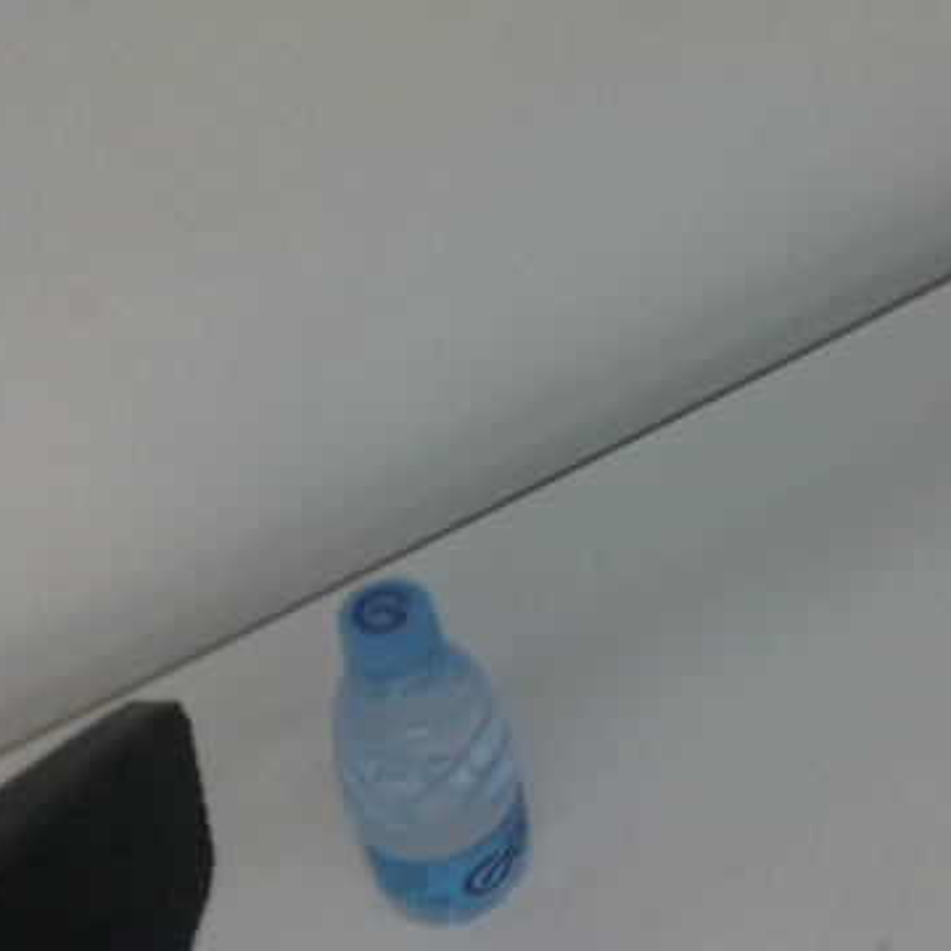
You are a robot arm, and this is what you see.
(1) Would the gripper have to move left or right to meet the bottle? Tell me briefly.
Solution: Left, as far as I can tell.
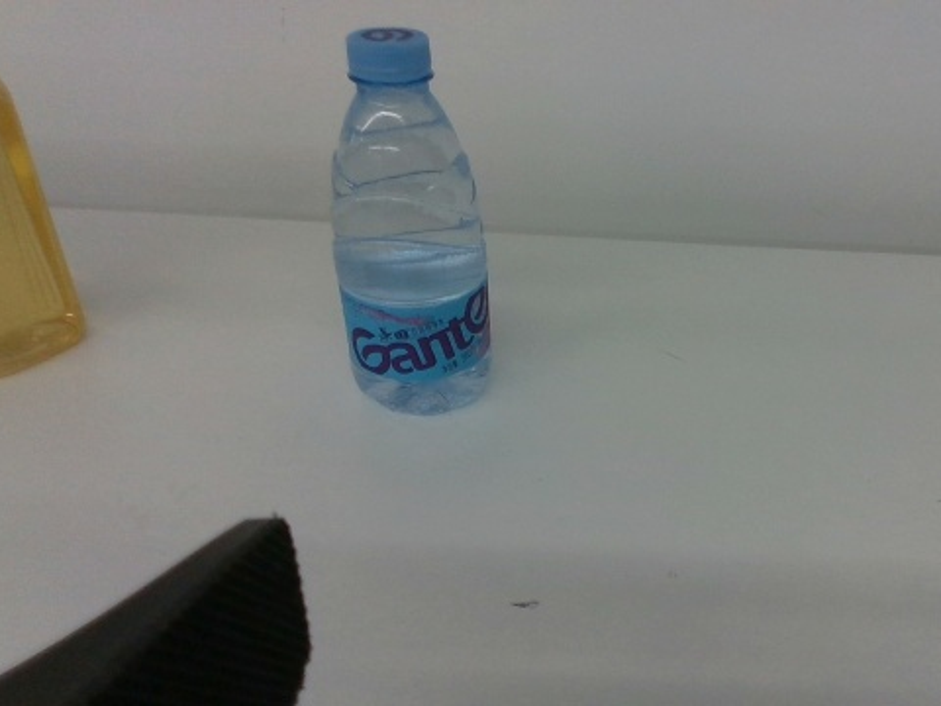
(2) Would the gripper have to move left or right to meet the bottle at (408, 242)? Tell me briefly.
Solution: Left, as far as I can tell.
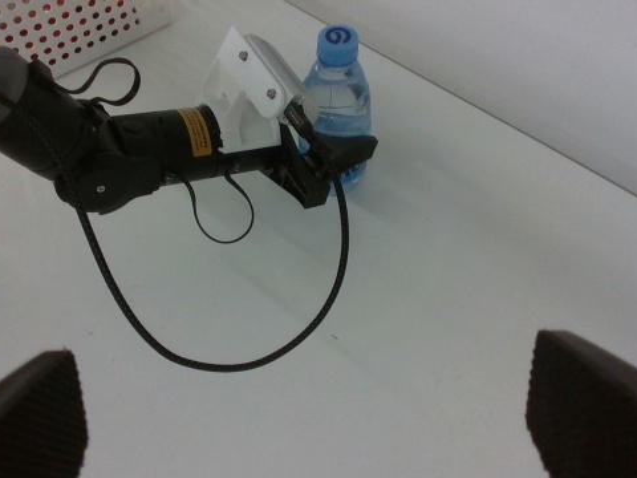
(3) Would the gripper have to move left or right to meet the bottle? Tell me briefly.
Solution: Right, as far as I can tell.
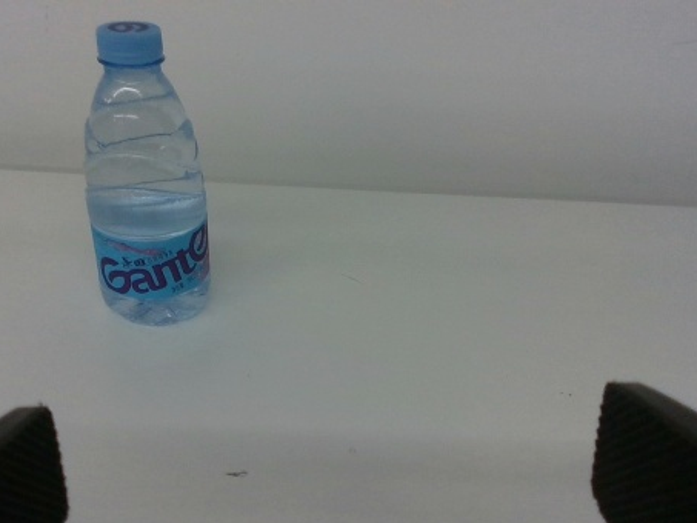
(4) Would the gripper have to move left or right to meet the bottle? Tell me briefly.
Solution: Left, as far as I can tell.
